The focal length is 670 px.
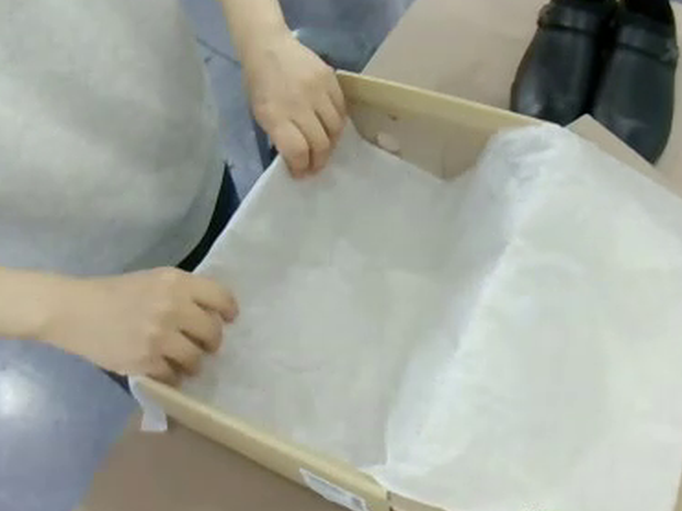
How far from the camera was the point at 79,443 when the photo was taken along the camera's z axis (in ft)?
5.31

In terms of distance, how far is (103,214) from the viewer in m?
0.62

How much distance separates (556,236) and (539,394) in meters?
0.12

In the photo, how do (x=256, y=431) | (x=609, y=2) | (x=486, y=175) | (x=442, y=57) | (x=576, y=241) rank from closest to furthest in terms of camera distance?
1. (x=256, y=431)
2. (x=576, y=241)
3. (x=486, y=175)
4. (x=609, y=2)
5. (x=442, y=57)

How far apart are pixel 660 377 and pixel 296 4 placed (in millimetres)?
2167

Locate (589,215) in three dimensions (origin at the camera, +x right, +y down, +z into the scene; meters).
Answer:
(0.193, -0.034, 0.498)

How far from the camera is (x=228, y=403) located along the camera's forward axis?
565 millimetres

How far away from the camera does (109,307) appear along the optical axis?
17.77 inches

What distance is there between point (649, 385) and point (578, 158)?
0.19 meters

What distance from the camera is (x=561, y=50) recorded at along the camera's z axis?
0.66 m

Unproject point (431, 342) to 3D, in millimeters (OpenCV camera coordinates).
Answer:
(64, 62, 470)

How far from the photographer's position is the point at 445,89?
28.92 inches

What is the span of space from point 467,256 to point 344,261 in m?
0.15

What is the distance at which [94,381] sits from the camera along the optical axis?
1717 millimetres

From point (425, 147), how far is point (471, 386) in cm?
28.6

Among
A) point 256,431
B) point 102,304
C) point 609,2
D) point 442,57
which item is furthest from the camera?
point 442,57

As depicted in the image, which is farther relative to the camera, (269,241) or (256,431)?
(269,241)

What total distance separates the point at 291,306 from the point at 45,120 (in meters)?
0.28

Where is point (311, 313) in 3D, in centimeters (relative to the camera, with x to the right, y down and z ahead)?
(-2.7, 5.2, 60.3)

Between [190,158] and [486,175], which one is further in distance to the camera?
[190,158]

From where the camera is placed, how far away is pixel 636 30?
0.62 meters

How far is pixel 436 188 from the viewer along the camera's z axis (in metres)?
0.66

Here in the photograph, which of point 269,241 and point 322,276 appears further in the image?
point 322,276
